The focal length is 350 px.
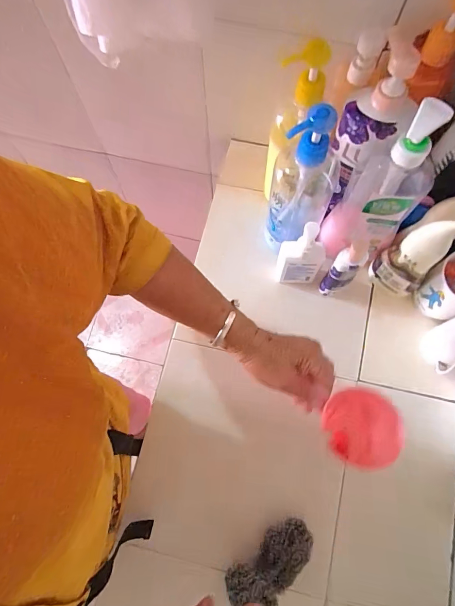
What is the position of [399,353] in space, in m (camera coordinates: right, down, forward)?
(0.279, 0.086, 0.566)

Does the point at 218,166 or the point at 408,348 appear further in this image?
the point at 218,166

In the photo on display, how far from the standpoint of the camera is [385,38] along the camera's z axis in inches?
17.19

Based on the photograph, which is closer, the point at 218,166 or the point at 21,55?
the point at 21,55

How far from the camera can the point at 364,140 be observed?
44.5 cm

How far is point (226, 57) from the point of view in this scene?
54.9 centimetres

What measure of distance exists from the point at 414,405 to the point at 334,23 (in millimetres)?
525

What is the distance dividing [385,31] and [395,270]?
0.953ft

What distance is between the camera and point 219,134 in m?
0.699

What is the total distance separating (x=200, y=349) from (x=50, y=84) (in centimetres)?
53.6

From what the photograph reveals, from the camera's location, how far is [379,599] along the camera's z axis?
0.446 metres

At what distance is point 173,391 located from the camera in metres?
0.546

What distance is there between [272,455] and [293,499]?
0.212 ft

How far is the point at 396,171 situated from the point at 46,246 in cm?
37.6

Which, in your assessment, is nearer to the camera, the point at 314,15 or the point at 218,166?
the point at 314,15

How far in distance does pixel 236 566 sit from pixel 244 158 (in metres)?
0.700

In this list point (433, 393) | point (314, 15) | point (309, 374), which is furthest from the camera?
point (433, 393)

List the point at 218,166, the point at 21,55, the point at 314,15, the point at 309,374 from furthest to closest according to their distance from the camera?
1. the point at 218,166
2. the point at 21,55
3. the point at 314,15
4. the point at 309,374

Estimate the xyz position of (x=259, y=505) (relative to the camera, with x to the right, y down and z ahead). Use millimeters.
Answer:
(48, 298, 493)

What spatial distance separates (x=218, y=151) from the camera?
0.740 meters

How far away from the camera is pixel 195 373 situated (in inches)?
22.09

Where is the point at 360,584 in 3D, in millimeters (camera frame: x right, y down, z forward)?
(180, 382, 450)

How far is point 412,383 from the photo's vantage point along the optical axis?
55.4 centimetres
